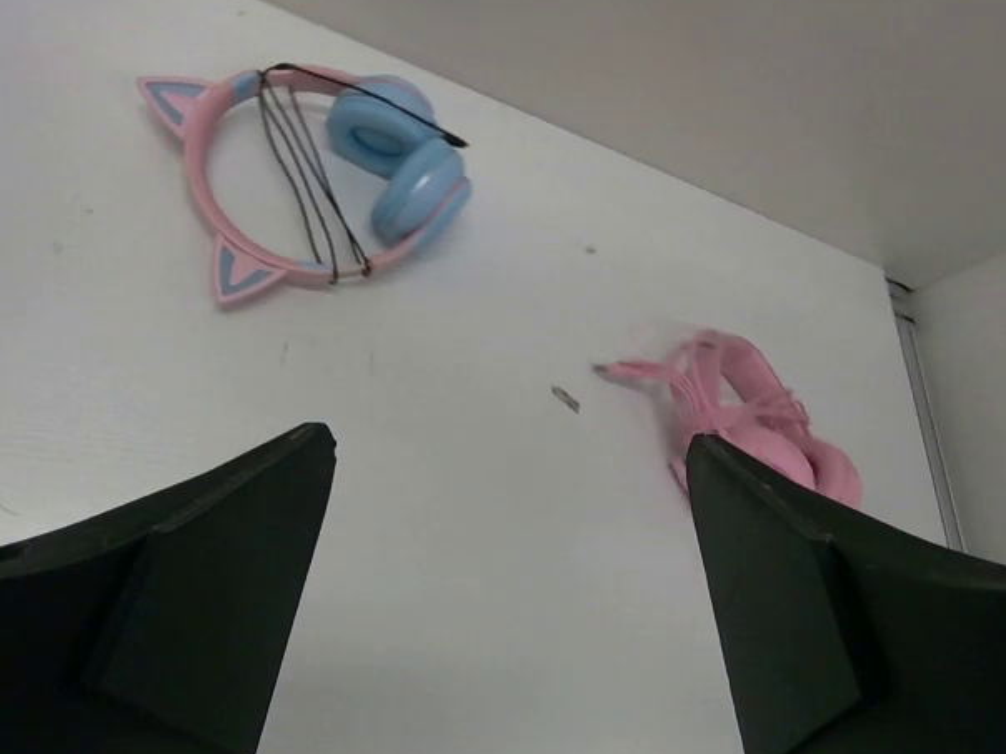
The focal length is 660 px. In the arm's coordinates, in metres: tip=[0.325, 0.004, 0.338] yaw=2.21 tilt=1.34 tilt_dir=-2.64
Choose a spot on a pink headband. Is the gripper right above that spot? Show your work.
Pink headband: pixel (190, 105)
Spot straight below the gripper: (263, 576)
Gap right in the picture ≈ -0.108 m
Gap up in the picture ≈ 0.312 m
Picture right, in the arm's axes = (cos(yaw), sin(yaw)) = (cos(2.21), sin(2.21)) = (-0.597, 0.803)
Picture up, in the arm's axes = (-sin(yaw), cos(yaw)) = (-0.803, -0.597)
Move = gap right × picture right + gap up × picture up = -0.108 × (-0.597, 0.803) + 0.312 × (-0.803, -0.597) = (-0.186, -0.273) m
Target = tip + move = (0.325, 0.004) + (-0.186, -0.273) = (0.139, -0.269) m
Distance to move = √((-0.186)² + (-0.273)²) = 0.330 m
Lined up (within 0.02 m)? 0.330 ≥ 0.02, so no
